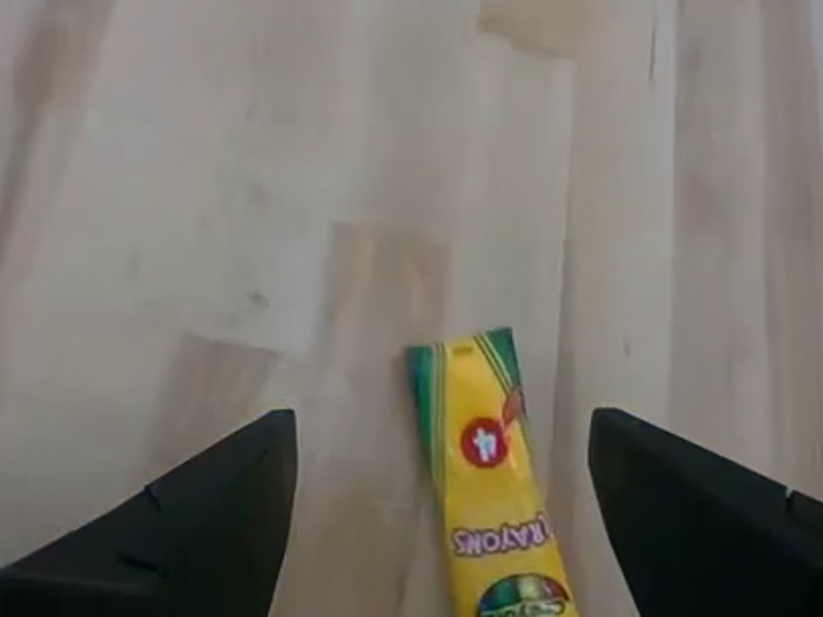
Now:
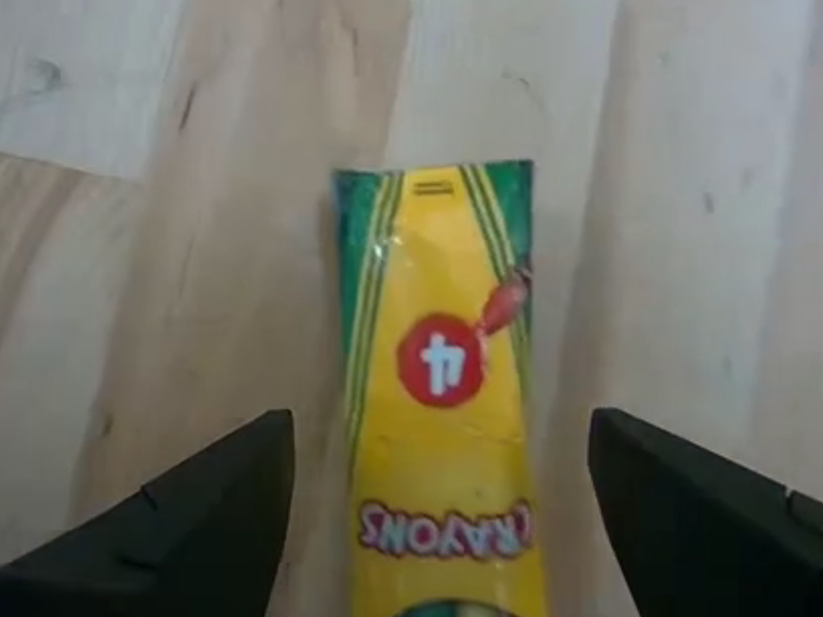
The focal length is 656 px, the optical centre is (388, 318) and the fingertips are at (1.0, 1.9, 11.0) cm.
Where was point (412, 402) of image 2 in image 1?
[472, 467]
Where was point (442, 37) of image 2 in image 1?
[468, 266]
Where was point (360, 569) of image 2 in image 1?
[458, 569]
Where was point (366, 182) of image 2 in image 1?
[426, 351]
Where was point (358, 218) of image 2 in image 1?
[424, 371]
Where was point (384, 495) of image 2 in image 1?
[465, 523]
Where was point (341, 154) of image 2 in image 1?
[416, 337]
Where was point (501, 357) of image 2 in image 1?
[515, 436]
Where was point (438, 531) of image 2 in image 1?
[498, 537]
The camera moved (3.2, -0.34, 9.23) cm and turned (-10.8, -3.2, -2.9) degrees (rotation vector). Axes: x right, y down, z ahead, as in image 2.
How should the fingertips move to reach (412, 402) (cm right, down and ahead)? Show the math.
In image 1: (472, 467)
Lens distortion: small
Corrected for the turn = (472, 467) rotated by (10.8, 3.2, 2.9) degrees = (503, 346)
Shift in x = 503 - 412 = 91 px
Pixels from centre = 503 - 388 = 115 px
Depth = (focal length · move right - pixels from centre · move ahead) / shift = (656 · 3.2 - 115 · 9.23) / 91 = (2099.2 - 1061.45) / 91 = 1037.75 / 91 = 11.4 cm
Right of the camera = (x - centre x) · depth / focal length = (412 - 388) · 11.4 / 656 = 0.4 cm
Down from the camera = (y - centre y) · depth / focal length = (402 - 318) · 11.4 / 656 = 1.5 cm
Offset = (right, down, depth) - fingertips = (0.4, 1.5, 11.4) - (1.0, 1.9, 11.0) = (-0.6, -0.4, 0.4) cm
If I closed now, would that point be between the fingertips? maybe
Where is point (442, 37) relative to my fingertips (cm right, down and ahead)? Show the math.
In image 1: (468, 266)
Lens distortion: small
Corrected for the turn = (468, 266) rotated by (10.8, 3.2, 2.9) degrees = (515, 142)
Shift in y = 142 - 37 = 105 px
Pixels from centre = 142 - 318 = -176 px
Depth = (focal length · move down - pixels from centre · move ahead) / shift = (656 · (-0.34) - (-176) · 9.23) / 105 = (-223.04 - (-1624.48)) / 105 = 1401.44 / 105 = 13.3 cm
Right of the camera = (x - centre x) · depth / focal length = (442 - 388) · 13.3 / 656 = 1.1 cm
Down from the camera = (y - centre y) · depth / focal length = (37 - 318) · 13.3 / 656 = -5.7 cm
Offset = (right, down, depth) - fingertips = (1.1, -5.7, 13.3) - (1.0, 1.9, 11.0) = (0.1, -7.6, 2.3) cm
If I closed now, would that point be between the fingertips? no
